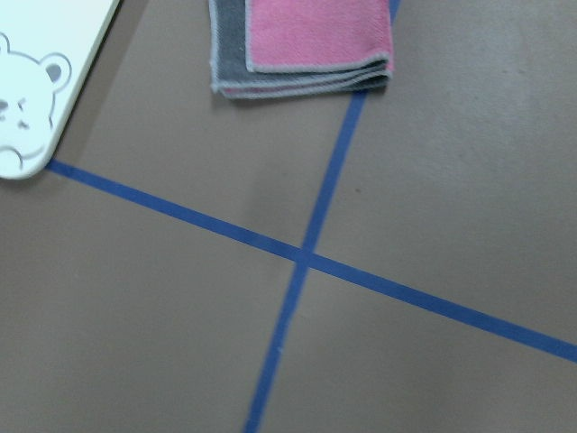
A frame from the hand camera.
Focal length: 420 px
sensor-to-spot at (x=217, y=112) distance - 32 cm
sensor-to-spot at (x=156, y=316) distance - 30 cm
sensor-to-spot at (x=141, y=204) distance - 32 cm
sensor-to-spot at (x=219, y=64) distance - 31 cm
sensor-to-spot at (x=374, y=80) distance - 30 cm
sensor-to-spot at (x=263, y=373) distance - 28 cm
